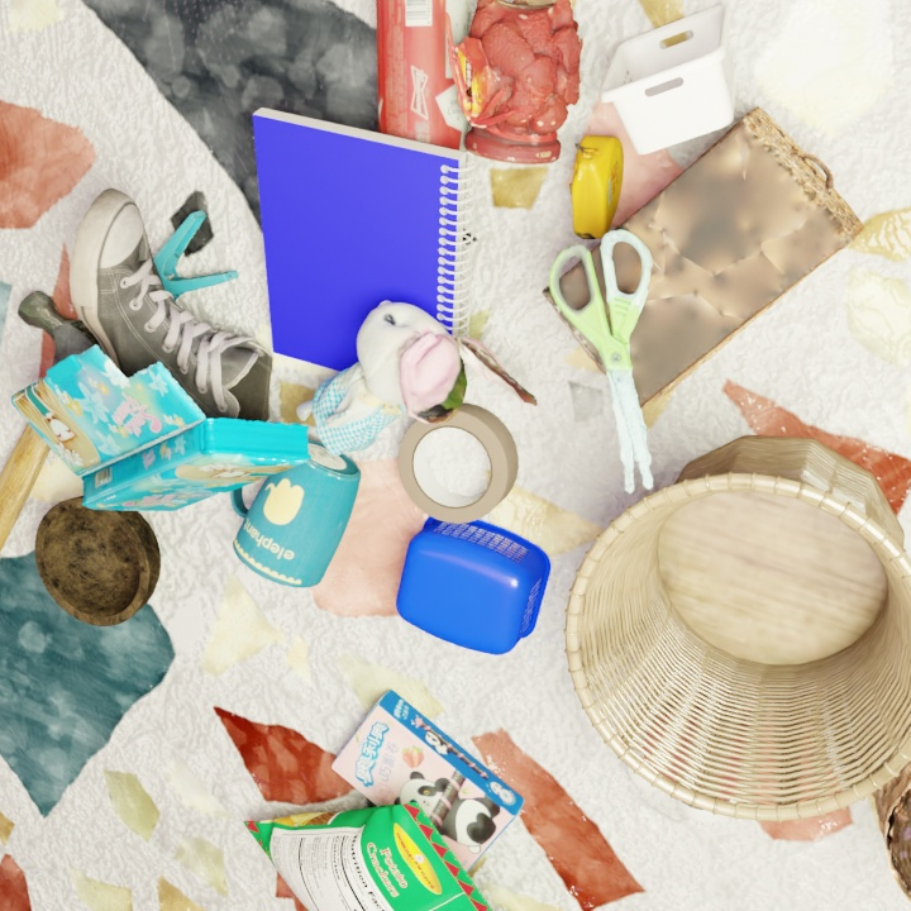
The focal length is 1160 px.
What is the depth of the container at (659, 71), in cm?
76.7
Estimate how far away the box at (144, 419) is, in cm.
92.0
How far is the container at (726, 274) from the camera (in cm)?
79.2
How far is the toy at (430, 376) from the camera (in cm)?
88.2
